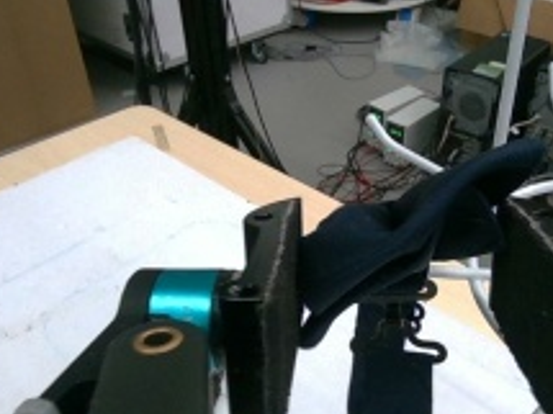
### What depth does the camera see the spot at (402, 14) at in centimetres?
Around 280.8 cm

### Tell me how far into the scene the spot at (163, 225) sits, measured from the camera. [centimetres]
Around 51.4 cm

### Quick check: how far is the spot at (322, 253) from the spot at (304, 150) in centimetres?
Around 182.2 cm

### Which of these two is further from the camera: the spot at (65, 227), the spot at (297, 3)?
The spot at (297, 3)

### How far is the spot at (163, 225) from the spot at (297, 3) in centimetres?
Around 245.4 cm

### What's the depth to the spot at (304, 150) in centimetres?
Around 191.1 cm

